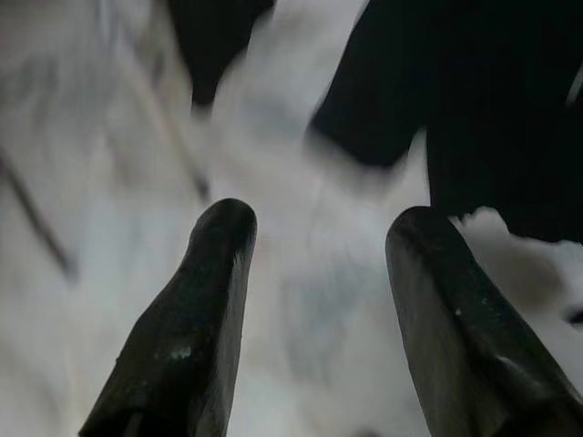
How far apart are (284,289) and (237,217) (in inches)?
25.33

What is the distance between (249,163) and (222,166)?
0.203 ft

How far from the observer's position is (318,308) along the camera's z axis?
2.283 ft

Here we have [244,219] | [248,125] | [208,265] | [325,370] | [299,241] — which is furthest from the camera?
[248,125]

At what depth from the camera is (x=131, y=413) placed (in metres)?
0.059

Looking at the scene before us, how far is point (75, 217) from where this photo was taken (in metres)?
0.840

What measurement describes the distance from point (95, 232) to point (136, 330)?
876mm

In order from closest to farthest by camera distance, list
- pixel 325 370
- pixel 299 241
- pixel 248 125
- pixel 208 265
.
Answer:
1. pixel 208 265
2. pixel 325 370
3. pixel 299 241
4. pixel 248 125

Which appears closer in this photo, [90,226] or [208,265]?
[208,265]

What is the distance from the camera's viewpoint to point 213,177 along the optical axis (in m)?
0.833

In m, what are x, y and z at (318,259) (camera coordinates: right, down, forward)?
(0.049, 0.082, 0.738)

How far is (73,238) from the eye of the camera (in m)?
0.822

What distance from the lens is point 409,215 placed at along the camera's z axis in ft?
0.315

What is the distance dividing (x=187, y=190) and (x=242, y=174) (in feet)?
0.434

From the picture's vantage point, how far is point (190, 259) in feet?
0.236

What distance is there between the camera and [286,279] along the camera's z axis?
0.728 meters

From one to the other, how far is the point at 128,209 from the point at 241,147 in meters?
0.298

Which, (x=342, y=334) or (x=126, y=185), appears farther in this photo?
(x=126, y=185)

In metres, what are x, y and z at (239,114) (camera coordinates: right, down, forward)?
(-0.136, -0.260, 0.899)

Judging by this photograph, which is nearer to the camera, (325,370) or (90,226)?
(325,370)

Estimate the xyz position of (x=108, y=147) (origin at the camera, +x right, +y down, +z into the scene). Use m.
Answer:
(-0.463, -0.179, 0.902)

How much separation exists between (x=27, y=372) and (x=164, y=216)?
0.433 m

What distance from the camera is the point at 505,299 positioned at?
64mm
